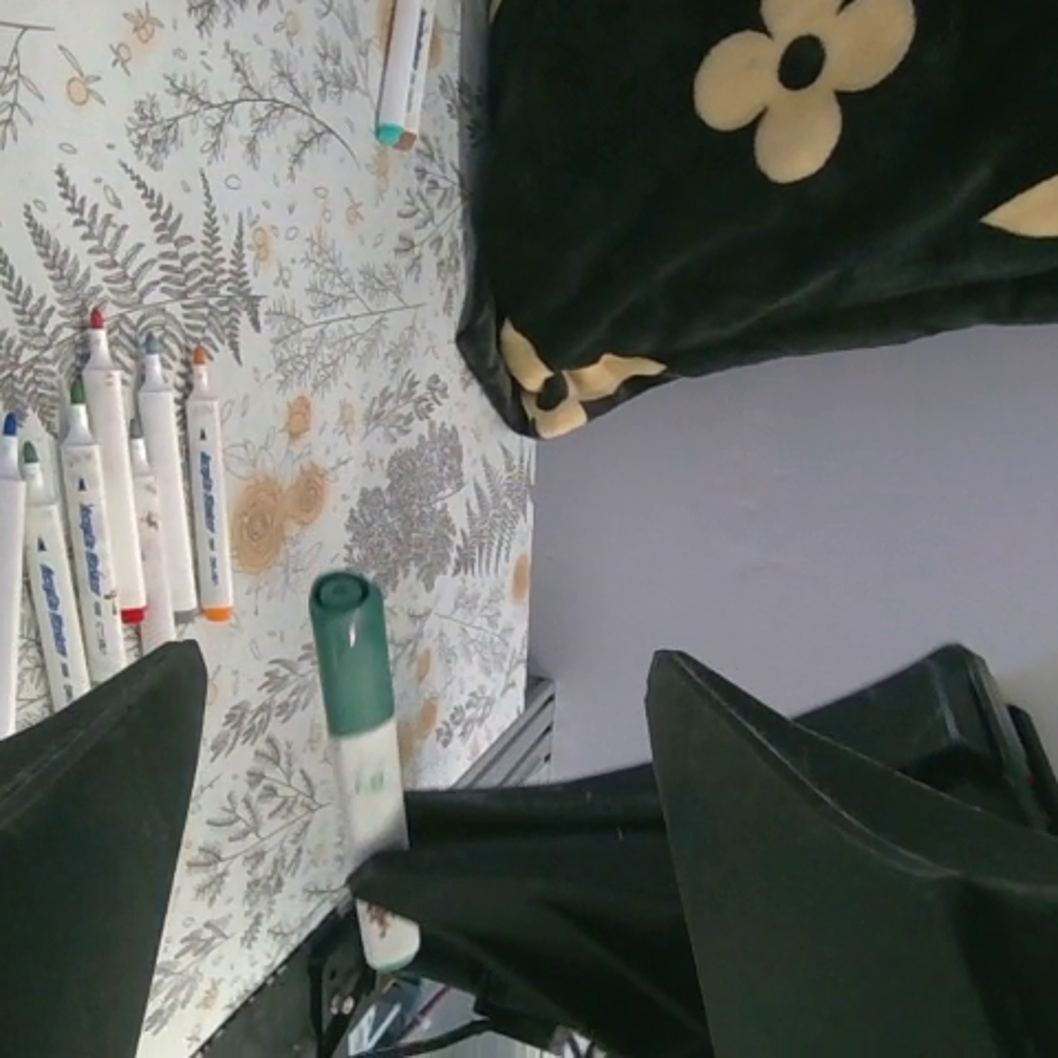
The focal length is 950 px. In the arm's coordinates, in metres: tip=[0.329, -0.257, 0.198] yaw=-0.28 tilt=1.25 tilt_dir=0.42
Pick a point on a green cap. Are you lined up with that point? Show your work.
Green cap: at (344, 596)
Going straight down, the gripper lands at: (340, 645)
Offset right in the picture ≈ 0.003 m
Offset up in the picture ≈ 0.008 m
Picture right, in the arm's axes = (cos(yaw), sin(yaw)) = (cos(-0.28), sin(-0.28)) = (0.961, -0.276)
Picture up, in the arm's axes = (-sin(yaw), cos(yaw)) = (0.276, 0.961)
Move = offset right · picture right + offset up · picture up = 0.003 · (0.961, -0.276) + 0.008 · (0.276, 0.961) = (0.005, 0.007) m
Goal = tip + move = (0.329, -0.257) + (0.005, 0.007) = (0.334, -0.250) m
Distance to move = √(0.005² + 0.007²) = 0.009 m
Lined up (within 0.02 m)? 0.009 < 0.02, so yes
